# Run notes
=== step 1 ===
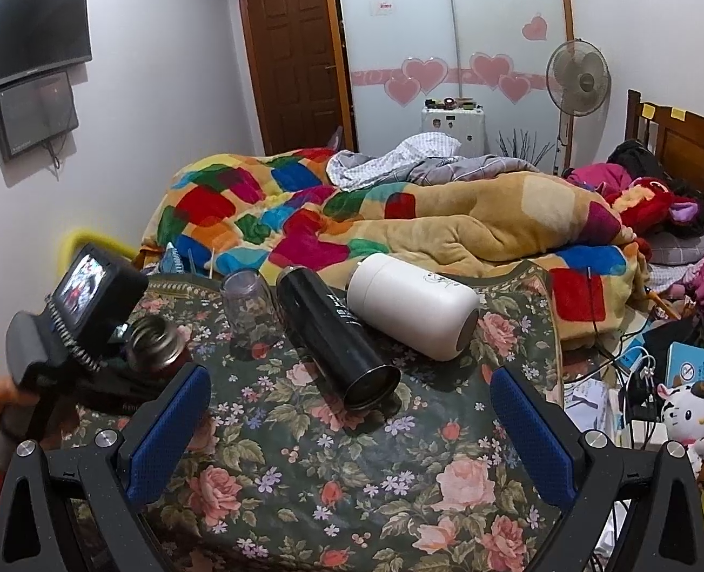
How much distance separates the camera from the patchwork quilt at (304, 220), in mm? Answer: 795 mm
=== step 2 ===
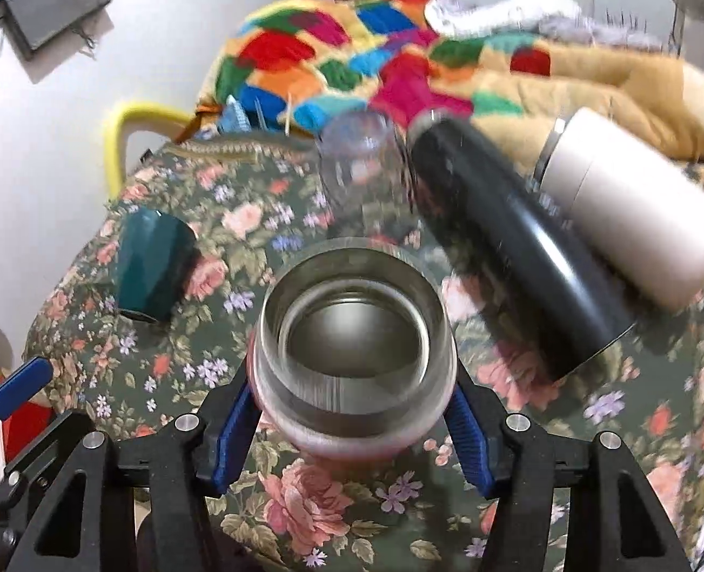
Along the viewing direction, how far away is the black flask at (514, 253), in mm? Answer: 162 mm
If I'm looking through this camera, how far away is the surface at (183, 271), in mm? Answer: 297 mm
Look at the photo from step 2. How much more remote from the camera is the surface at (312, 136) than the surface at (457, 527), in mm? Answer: 373 mm
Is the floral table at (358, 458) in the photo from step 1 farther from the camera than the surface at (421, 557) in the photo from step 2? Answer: yes
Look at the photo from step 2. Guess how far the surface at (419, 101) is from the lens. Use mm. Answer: 461 mm
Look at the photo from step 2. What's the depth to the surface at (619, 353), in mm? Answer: 164 mm
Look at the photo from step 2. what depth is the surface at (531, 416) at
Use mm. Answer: 166 mm
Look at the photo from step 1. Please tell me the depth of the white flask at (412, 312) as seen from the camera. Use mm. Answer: 326 mm
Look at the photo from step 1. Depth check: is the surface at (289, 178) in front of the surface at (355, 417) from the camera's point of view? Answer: no
